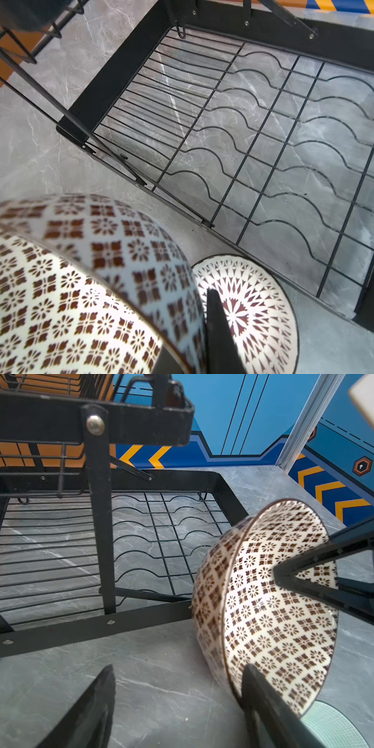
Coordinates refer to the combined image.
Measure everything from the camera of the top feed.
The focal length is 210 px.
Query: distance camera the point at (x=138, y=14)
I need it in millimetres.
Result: approx. 466 millimetres
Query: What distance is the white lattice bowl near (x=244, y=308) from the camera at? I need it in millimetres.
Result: approx. 223 millimetres
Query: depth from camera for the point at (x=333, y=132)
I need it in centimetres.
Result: approx. 25.7 centimetres
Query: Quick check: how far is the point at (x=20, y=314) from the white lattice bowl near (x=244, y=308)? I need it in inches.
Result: approx. 7.6 inches
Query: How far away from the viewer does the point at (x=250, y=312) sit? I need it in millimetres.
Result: approx. 220 millimetres
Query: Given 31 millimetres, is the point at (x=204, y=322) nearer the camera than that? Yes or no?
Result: no
